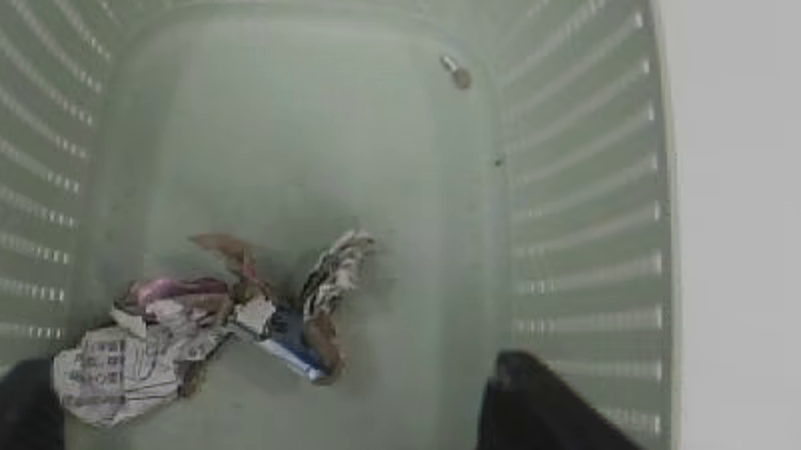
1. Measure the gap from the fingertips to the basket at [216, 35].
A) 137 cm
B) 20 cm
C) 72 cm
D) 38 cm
B)
